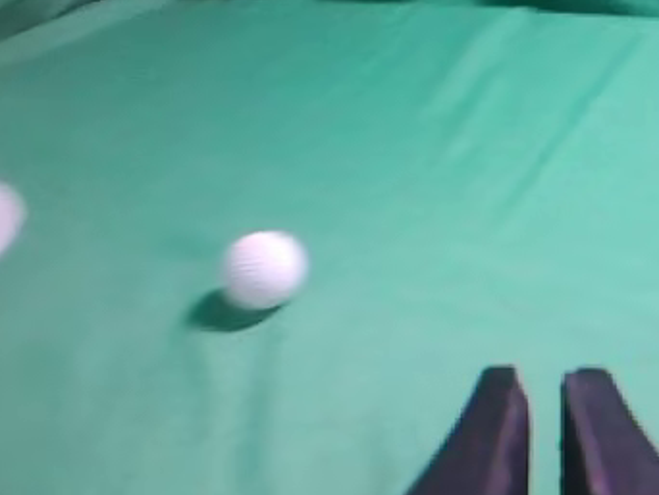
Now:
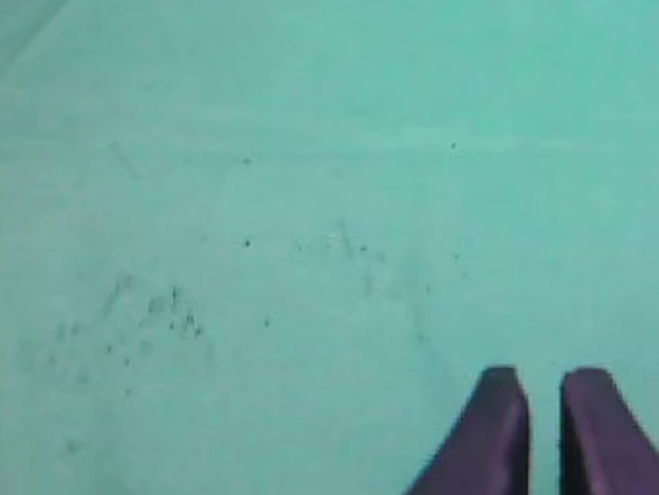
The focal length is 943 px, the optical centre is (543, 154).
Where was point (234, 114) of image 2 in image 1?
out of view
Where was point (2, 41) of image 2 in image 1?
[500, 198]
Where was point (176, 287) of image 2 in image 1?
hidden
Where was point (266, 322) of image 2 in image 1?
out of view
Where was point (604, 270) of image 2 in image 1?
out of view
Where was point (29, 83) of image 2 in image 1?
[522, 243]
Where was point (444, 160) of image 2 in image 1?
out of view
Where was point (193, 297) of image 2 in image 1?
out of view
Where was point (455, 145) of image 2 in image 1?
out of view
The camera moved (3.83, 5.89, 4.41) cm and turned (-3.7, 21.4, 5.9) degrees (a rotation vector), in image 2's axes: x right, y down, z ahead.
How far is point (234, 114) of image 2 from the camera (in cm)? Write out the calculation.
In image 1: out of view, so can't triangulate
Depth ≈ 40.8 cm
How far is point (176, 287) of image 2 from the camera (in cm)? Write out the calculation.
In image 1: hidden, so can't triangulate
Depth ≈ 32.6 cm
